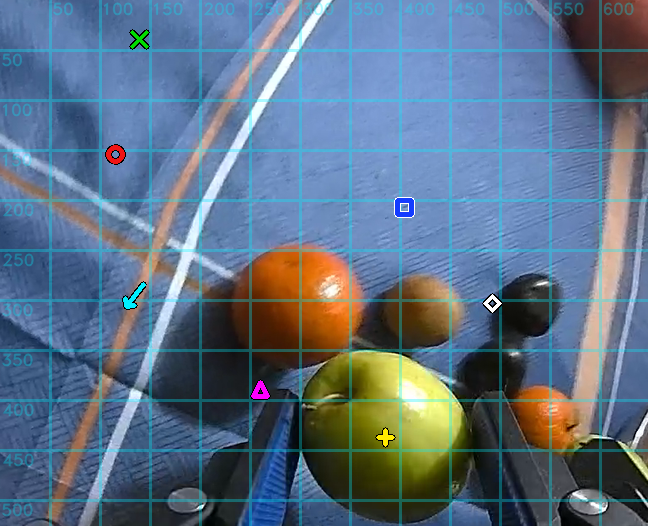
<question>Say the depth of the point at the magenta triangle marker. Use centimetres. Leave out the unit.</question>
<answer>15.8</answer>
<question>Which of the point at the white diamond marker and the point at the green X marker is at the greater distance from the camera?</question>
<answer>point at the white diamond marker</answer>
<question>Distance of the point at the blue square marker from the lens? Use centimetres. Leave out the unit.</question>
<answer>19.5</answer>
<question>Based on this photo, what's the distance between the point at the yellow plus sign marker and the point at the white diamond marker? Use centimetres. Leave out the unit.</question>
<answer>12.8</answer>
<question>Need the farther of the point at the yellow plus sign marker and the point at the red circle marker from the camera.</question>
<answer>point at the red circle marker</answer>
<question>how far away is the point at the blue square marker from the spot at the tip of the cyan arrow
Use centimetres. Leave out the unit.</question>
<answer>10.8</answer>
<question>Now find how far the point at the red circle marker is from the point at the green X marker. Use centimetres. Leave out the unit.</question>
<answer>4.0</answer>
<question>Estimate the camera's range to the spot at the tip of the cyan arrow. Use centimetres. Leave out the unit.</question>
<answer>14.1</answer>
